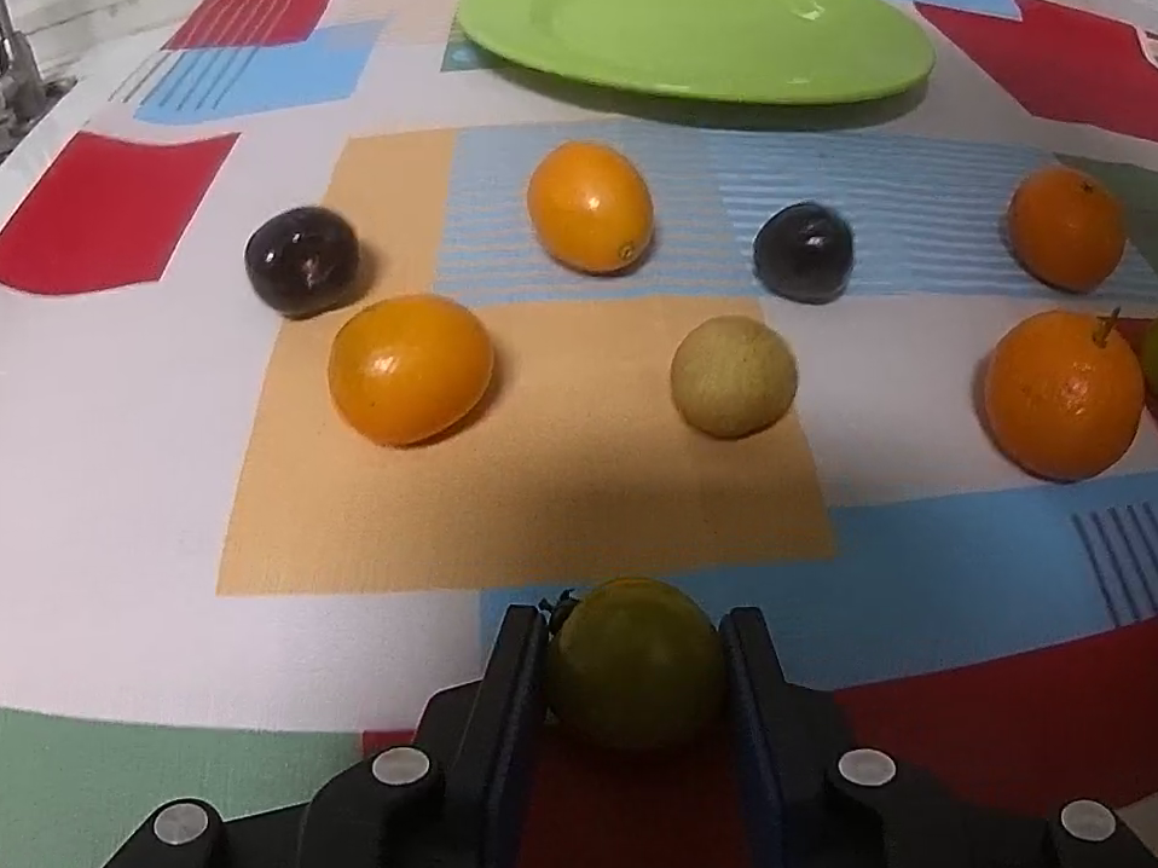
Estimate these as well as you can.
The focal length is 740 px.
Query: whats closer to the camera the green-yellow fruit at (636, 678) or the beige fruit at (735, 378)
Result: green-yellow fruit
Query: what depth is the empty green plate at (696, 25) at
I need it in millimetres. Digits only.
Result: 316
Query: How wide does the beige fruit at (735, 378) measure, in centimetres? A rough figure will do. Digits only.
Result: 3
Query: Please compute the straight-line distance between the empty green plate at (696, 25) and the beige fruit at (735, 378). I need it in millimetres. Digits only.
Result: 248
